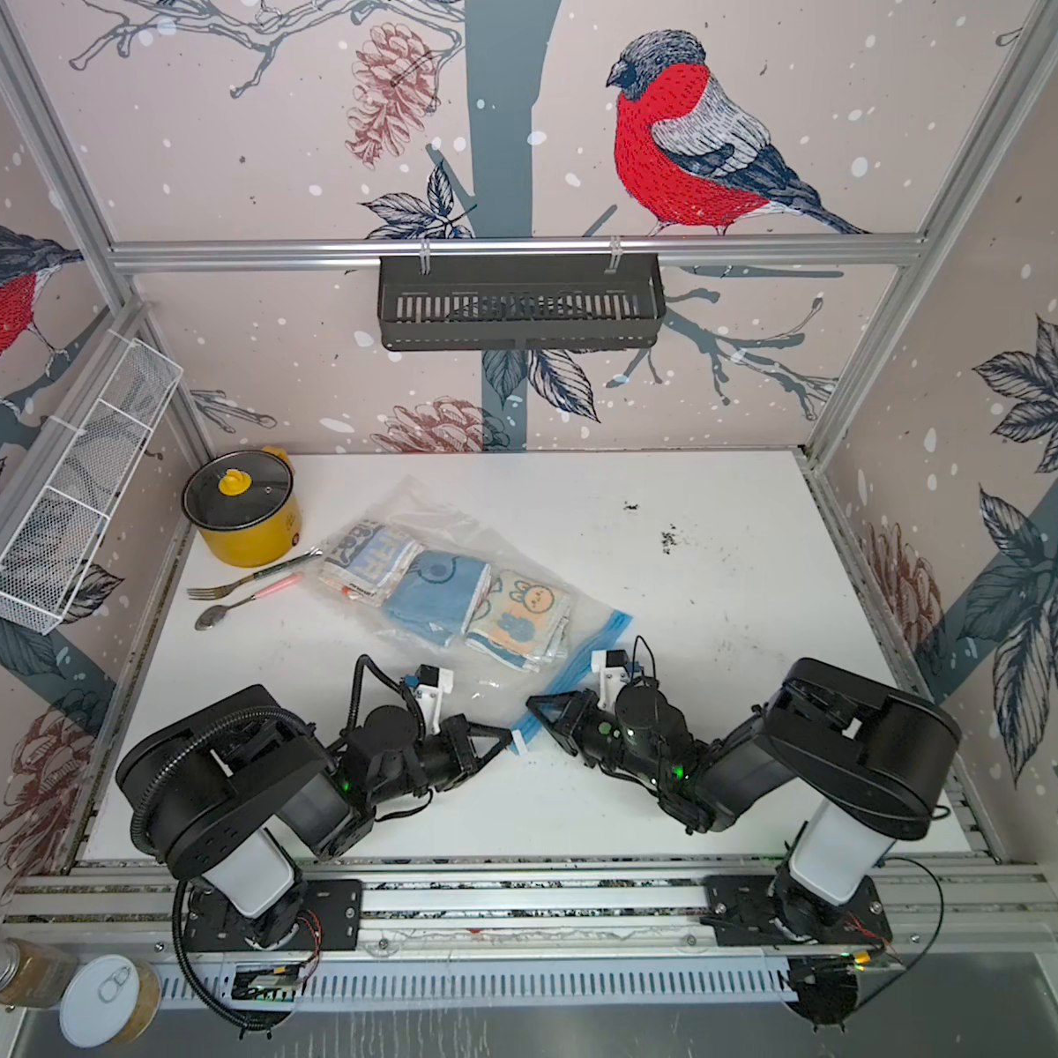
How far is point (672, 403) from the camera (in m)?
1.197
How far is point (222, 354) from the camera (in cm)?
111.0
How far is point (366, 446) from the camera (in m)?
1.262
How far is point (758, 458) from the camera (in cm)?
122.6
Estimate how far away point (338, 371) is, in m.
1.130
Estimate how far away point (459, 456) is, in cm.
126.1
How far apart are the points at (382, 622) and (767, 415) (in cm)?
81.2
